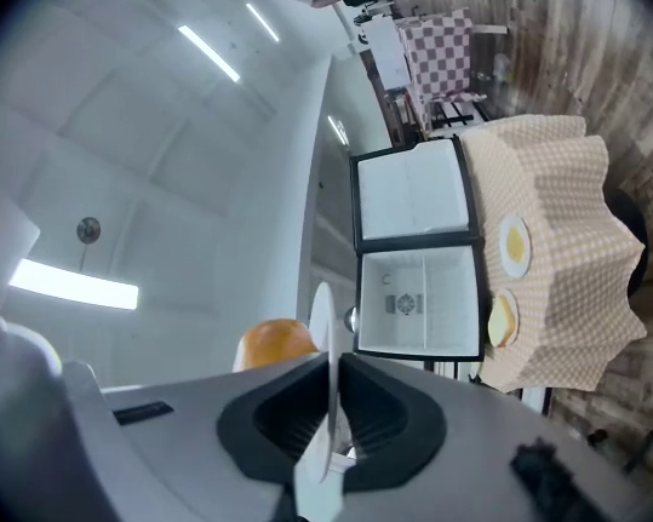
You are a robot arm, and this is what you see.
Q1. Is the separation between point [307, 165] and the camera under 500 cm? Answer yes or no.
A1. Yes.

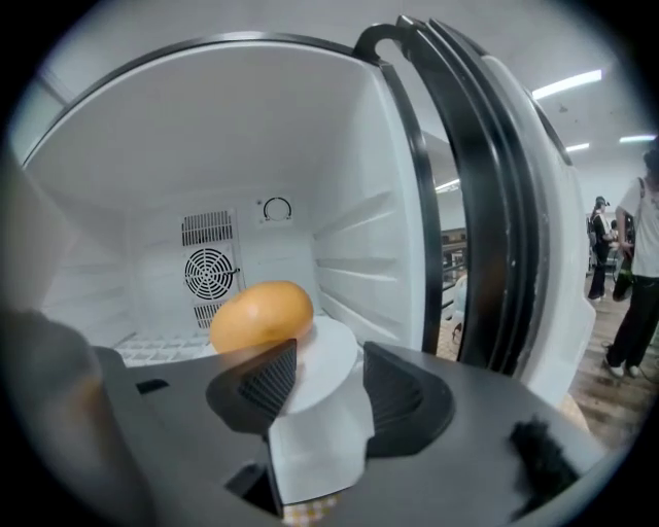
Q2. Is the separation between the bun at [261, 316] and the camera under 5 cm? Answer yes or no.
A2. No.

